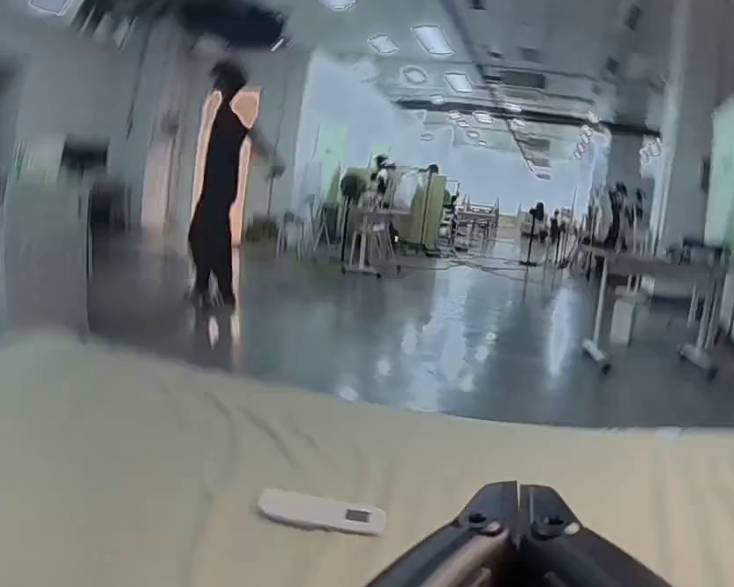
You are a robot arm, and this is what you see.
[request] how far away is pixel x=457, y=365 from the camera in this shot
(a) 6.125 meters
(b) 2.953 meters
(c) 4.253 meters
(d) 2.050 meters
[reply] (b)
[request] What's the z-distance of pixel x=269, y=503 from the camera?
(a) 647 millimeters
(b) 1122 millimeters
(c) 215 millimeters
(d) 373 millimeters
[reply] (a)
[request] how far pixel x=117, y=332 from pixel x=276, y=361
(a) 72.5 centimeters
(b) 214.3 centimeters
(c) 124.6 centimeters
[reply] (c)
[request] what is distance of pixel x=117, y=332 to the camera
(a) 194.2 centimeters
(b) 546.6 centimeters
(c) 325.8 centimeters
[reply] (c)
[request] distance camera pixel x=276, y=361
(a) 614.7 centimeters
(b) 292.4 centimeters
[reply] (b)
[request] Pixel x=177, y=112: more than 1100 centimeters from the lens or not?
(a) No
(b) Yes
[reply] (a)
